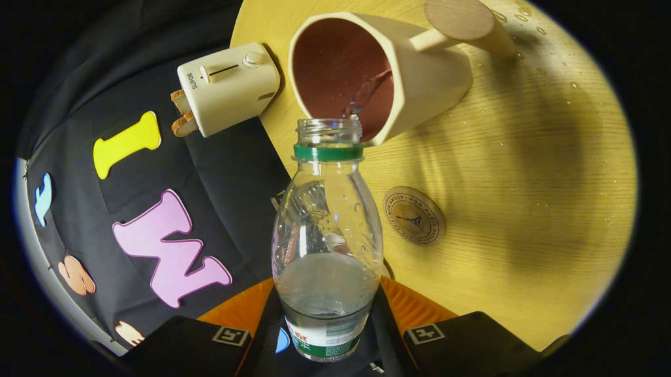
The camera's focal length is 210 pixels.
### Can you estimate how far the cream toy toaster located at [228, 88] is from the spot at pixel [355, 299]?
Straight line: 31.8 cm.

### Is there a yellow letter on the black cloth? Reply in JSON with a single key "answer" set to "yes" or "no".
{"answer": "yes"}

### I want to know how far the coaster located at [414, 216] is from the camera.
25.0 cm from the camera.

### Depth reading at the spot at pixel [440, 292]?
Approximately 28.7 cm.

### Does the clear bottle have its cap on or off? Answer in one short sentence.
The clear bottle's cap is off.

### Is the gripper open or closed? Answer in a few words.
Closed around a bottle

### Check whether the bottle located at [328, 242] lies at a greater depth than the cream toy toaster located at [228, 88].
No

